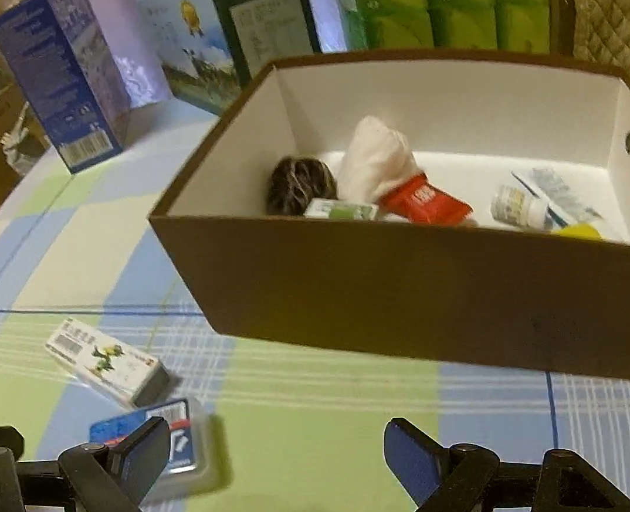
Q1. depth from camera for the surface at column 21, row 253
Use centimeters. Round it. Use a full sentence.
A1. The surface at column 21, row 253 has a depth from the camera of 48 centimeters.

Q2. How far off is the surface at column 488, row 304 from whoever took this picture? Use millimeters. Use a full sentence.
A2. The surface at column 488, row 304 appears at a camera distance of 222 millimeters.

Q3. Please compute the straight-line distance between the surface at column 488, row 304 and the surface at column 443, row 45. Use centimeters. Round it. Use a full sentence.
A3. distance from the surface at column 488, row 304 to the surface at column 443, row 45 is roughly 35 centimeters

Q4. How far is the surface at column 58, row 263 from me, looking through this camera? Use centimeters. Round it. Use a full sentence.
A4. Measured from the camera, the surface at column 58, row 263 is 44 centimeters away.

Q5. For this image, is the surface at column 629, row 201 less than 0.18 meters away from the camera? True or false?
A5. false

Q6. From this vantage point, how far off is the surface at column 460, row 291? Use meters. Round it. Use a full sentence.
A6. The estimated depth of the surface at column 460, row 291 from the camera is 0.22 meters.

